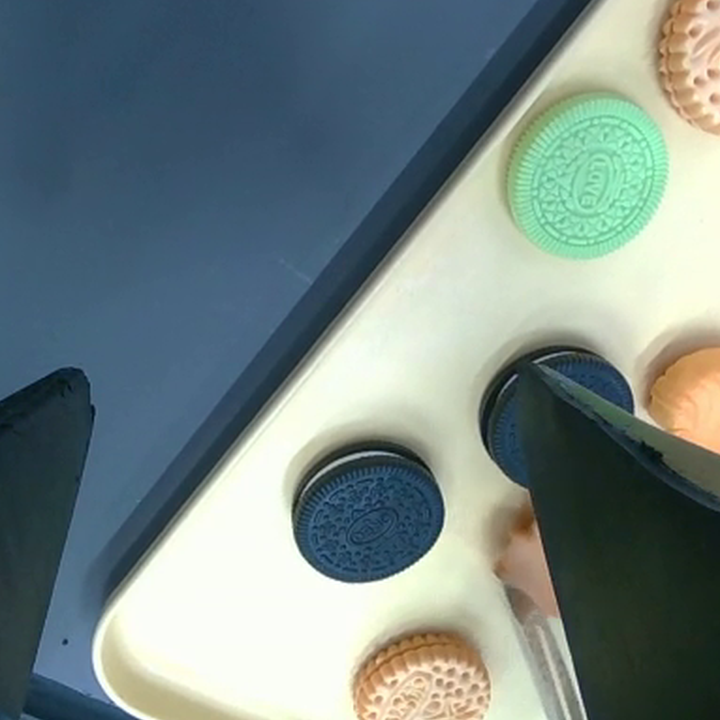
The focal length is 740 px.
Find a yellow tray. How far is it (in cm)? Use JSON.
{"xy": [224, 640], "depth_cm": 24.3}
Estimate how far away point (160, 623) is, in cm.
23.6
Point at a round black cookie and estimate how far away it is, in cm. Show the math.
Location: (371, 504)
Opposite edges: (297, 544), (434, 483)
Size in the image = √((434 − 297)² + (544 − 483)²) = 150 px
Real size ≈ 4.5 cm
Distance from the camera = focal length × real size ÷ size in the image = 740 × 4.5 ÷ 150 = 22.2 cm
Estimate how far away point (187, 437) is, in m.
0.216
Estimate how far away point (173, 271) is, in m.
0.198
